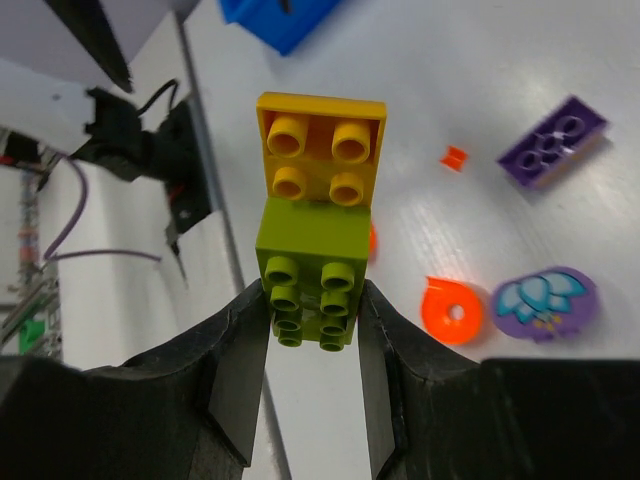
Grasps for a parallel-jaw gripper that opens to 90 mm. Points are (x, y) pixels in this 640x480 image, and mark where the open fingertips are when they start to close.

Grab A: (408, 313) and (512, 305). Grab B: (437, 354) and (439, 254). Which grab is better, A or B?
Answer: B

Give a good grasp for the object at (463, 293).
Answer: [[452, 264], [460, 356]]

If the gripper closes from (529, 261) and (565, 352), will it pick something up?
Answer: Yes

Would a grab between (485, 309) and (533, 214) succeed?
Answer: No

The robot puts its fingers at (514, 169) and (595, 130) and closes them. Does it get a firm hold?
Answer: No

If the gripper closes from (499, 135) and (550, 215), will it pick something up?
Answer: Yes

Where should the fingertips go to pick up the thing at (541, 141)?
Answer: [[526, 127], [582, 177]]

